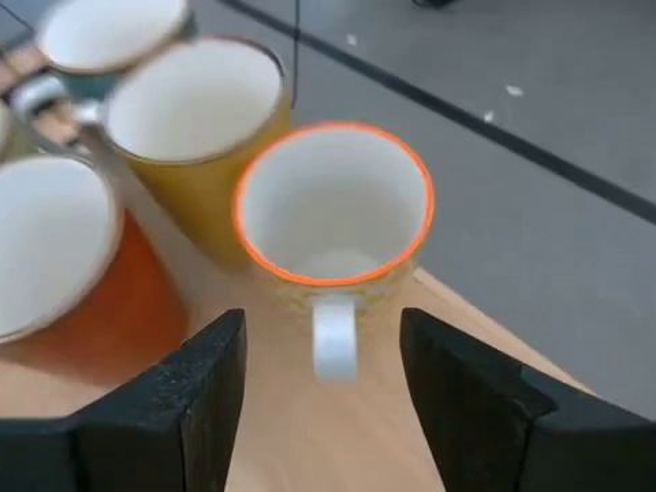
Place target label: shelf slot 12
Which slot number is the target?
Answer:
The target is shelf slot 12.
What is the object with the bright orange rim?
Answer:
A mug with a white interior
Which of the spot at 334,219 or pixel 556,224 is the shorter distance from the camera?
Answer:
spot at 334,219
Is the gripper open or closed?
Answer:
The gripper is open, with a gap between its two black fingers.
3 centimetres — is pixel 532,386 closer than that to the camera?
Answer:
no
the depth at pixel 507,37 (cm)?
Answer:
175.5
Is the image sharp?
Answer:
No, the image is somewhat blurry, especially toward the left side.
